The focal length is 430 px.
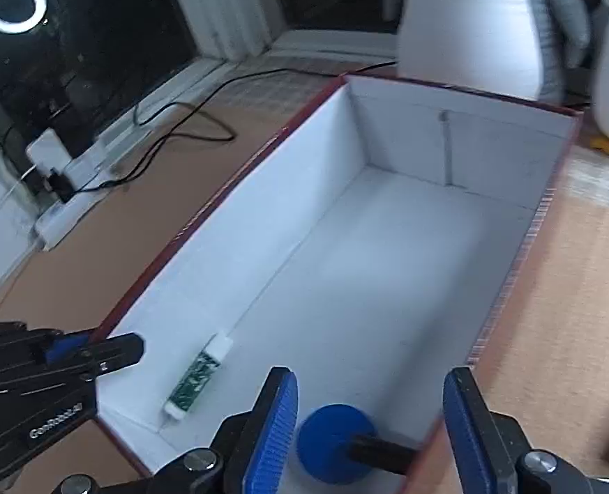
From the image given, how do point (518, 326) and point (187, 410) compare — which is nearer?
point (518, 326)

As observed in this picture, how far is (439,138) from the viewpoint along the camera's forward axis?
325 mm

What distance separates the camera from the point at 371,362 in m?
0.275

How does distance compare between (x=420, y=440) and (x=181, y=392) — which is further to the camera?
(x=181, y=392)

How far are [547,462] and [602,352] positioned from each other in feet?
0.712

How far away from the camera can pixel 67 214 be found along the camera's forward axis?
494mm

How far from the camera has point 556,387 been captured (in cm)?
22.3

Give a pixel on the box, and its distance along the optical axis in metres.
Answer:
(367, 230), 0.349 metres

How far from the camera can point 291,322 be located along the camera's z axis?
313 millimetres

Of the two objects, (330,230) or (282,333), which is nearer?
(282,333)

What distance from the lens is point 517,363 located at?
24.2 cm

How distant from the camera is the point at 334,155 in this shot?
0.358 metres

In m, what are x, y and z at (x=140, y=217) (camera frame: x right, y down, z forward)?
(-0.187, -0.034, 0.464)

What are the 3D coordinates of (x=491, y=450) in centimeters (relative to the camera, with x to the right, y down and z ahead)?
(3.6, 4.1, 7.4)

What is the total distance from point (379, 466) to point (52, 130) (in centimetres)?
53.4

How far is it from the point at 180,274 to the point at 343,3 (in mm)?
537

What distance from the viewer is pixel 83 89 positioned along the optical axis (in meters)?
0.552

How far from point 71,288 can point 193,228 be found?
25.7cm
